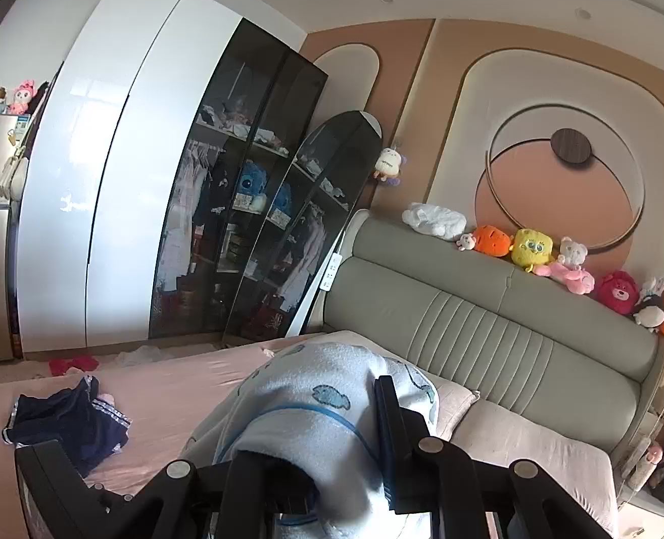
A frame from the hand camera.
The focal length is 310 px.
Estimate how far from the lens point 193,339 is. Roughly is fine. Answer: about 1.7 m
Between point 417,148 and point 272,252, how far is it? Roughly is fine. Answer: about 1.1 m
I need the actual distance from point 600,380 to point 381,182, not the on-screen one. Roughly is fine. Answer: about 1.3 m
